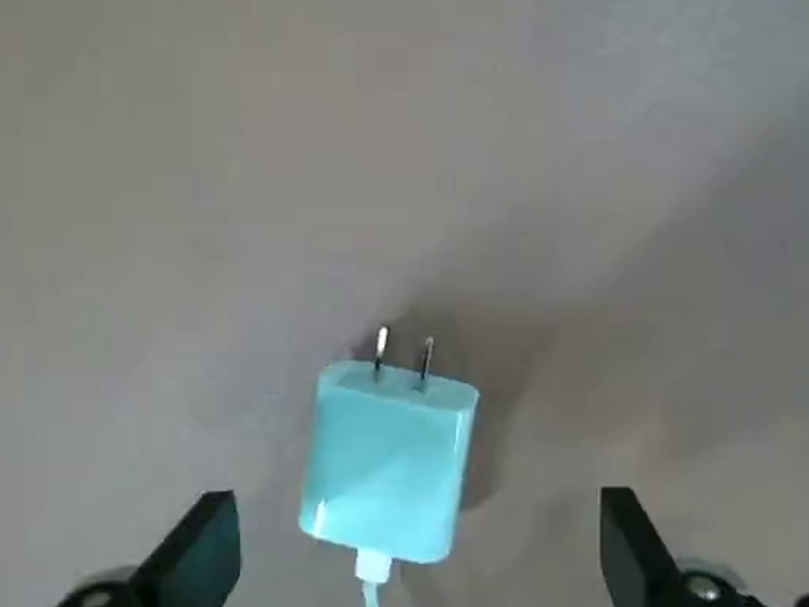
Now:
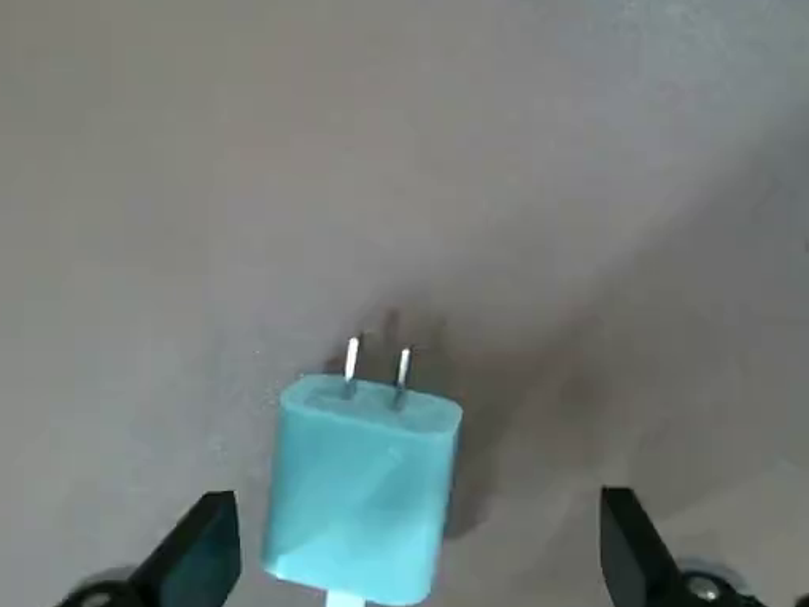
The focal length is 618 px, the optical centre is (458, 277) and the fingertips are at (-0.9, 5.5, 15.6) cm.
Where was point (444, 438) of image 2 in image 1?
[463, 416]
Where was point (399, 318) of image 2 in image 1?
[419, 311]
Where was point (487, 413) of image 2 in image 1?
[499, 395]
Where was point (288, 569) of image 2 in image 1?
[323, 529]
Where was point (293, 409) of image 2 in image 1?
[327, 389]
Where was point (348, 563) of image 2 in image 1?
[378, 523]
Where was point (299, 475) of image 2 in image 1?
[333, 447]
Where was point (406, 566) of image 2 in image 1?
[429, 527]
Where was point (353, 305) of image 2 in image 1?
[374, 299]
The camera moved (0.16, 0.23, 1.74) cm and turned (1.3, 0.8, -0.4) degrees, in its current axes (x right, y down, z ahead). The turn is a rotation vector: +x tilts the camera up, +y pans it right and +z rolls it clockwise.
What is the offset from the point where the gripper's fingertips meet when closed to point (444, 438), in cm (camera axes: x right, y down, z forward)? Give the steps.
Same point in image 1: (463, 416)
Lens distortion: small
Corrected for the turn = (463, 416) rotated by (-1.3, -0.8, 0.4) degrees = (453, 431)
Shift in x = 453 - 444 = 9 px, too small to triangulate
Depth ≈ 13.7 cm
Right of the camera = (x - centre x) · depth / focal length = (444 - 458) · 13.7 / 618 = -0.3 cm
Down from the camera = (y - centre y) · depth / focal length = (438 - 277) · 13.7 / 618 = 3.6 cm
From the fingertips = (right, down, depth) - fingertips = (-0.3, 3.6, 13.7) - (-0.9, 5.5, 15.6) = (0.6, -1.9, -1.9) cm
Would closing now pinch that exact spot? no
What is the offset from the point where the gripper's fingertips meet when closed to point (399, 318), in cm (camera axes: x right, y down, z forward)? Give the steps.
Same point in image 1: (419, 311)
Lens distortion: small
Corrected for the turn = (419, 311) rotated by (-1.3, -0.8, 0.4) degrees = (410, 325)
Shift in x = 410 - 399 = 11 px
Pixels from centre = 410 - 458 = -48 px
Depth = (focal length · move right - pixels from centre · move ahead) / shift = (618 · 0.16 - (-48) · 1.74) / 11 = (98.88 - (-83.52)) / 11 = 182.4 / 11 = 16.6 cm
Right of the camera = (x - centre x) · depth / focal length = (399 - 458) · 16.6 / 618 = -1.6 cm
Down from the camera = (y - centre y) · depth / focal length = (318 - 277) · 16.6 / 618 = 1.1 cm
From the fingertips = (right, down, depth) - fingertips = (-1.6, 1.1, 16.6) - (-0.9, 5.5, 15.6) = (-0.7, -4.4, 1.0) cm
Would closing now pinch that exact spot? no
